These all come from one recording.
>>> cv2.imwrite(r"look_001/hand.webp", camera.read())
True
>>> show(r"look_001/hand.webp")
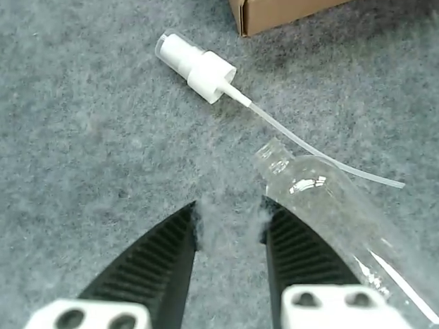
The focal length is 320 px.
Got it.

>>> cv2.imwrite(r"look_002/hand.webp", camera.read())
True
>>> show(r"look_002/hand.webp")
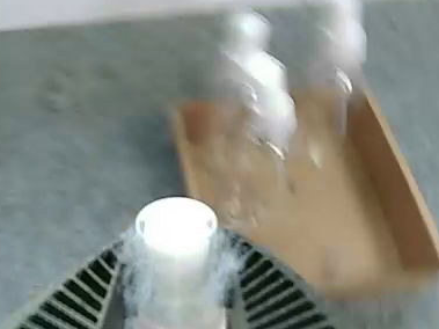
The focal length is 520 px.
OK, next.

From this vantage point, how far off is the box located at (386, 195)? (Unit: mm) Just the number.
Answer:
393
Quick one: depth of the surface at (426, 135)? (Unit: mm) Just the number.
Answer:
438
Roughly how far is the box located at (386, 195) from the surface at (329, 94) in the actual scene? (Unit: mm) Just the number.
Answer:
87
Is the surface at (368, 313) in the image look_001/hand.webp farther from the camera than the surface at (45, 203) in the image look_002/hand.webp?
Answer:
No
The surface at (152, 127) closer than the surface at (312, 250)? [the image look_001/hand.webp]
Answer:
No
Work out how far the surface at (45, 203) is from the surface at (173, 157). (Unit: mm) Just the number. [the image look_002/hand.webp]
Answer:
103
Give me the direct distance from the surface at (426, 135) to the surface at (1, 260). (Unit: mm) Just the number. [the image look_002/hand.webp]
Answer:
341
